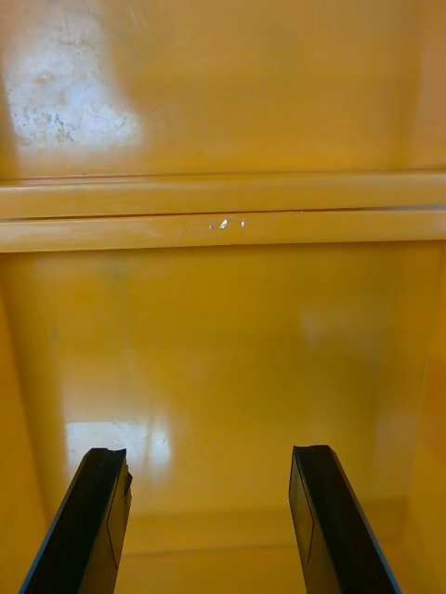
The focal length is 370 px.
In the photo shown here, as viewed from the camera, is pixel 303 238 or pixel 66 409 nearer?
pixel 303 238

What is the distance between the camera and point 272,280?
0.25m

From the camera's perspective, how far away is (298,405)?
0.911 ft

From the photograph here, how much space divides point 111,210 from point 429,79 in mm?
208

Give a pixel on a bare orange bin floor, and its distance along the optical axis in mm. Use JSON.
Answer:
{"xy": [223, 371], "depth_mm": 267}

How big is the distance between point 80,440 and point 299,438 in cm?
17.0

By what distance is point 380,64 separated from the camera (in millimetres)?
218

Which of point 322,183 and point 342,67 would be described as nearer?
point 322,183

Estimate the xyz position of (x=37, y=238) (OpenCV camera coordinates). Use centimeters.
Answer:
(-8.4, -2.4, 17.3)

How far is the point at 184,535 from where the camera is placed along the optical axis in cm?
30.7

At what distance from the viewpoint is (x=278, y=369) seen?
0.27m

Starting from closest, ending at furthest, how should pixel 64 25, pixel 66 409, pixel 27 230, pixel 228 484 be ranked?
pixel 27 230, pixel 64 25, pixel 66 409, pixel 228 484

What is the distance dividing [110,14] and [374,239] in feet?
0.63

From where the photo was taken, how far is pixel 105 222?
173 millimetres

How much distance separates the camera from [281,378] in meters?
0.27

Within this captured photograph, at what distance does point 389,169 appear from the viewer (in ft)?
0.77

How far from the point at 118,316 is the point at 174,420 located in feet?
0.30

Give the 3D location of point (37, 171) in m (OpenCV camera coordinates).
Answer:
(-0.111, -0.073, 0.227)
